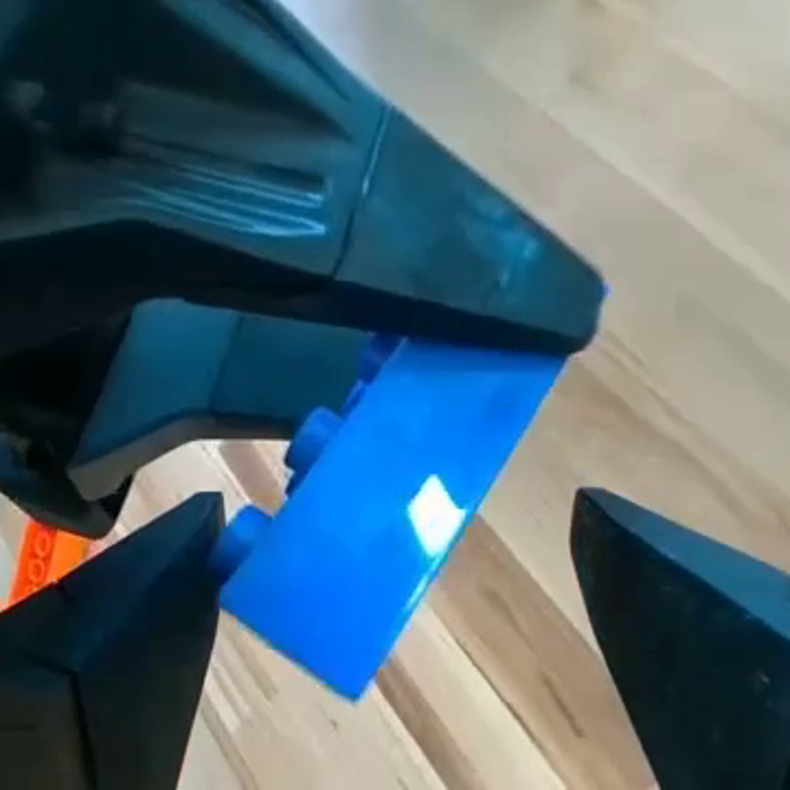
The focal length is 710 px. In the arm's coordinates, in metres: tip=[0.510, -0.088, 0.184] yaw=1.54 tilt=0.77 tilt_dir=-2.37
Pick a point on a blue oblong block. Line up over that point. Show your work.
Blue oblong block: pixel (336, 571)
Where the gripper would land: (407, 519)
Error right in the image ≈ 0.005 m (measured in the arm's xy plane; from this camera angle, the point appears left of the landing spot)
Error up in the image ≈ -0.006 m
Image right, in the arm's axes = (cos(yaw), sin(yaw)) = (cos(1.54), sin(1.54)) = (0.031, 1.000)
Image up, in the arm's axes = (-sin(yaw), cos(yaw)) = (-1.000, 0.031)
Move = error right × image right + error up × image up = 0.005 × (0.031, 1.000) + (-0.006) × (-1.000, 0.031) = (0.006, 0.005) m
Goal = tip + move = (0.510, -0.088) + (0.006, 0.005) = (0.516, -0.083) m
Distance to move = √(0.006² + 0.005²) = 0.008 m
Lined up before the move (within 0.02 m)? 0.008 < 0.02, so yes
